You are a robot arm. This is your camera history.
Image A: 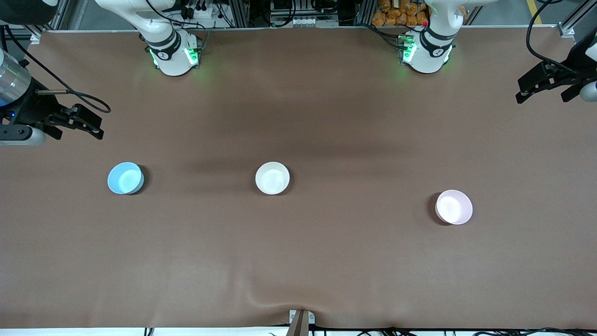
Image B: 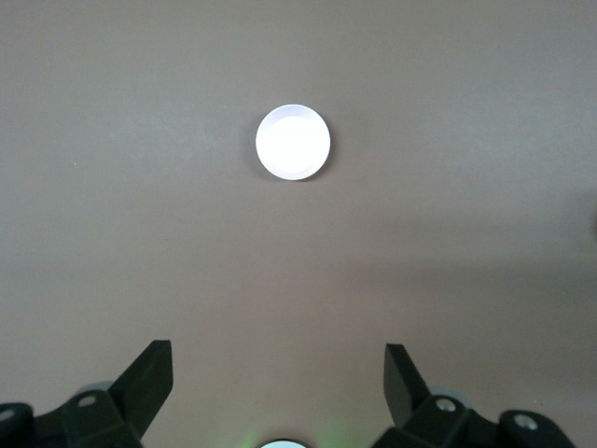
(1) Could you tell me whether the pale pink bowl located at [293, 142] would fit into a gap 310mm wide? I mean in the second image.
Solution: yes
